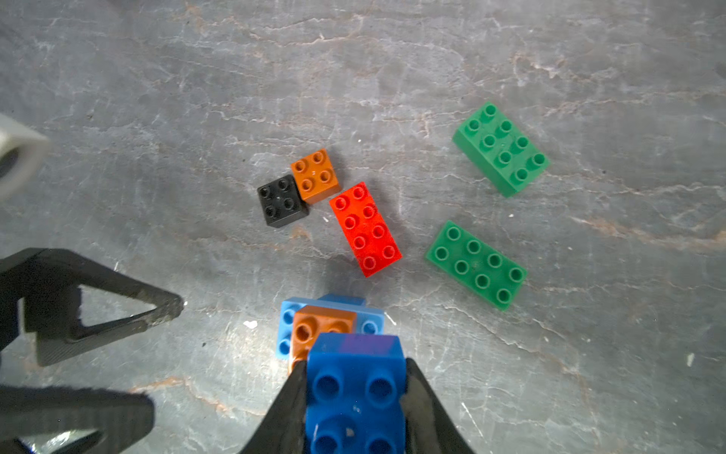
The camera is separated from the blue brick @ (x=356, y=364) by 8.1 centimeters.
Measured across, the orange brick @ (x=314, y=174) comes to 3.1 centimeters.
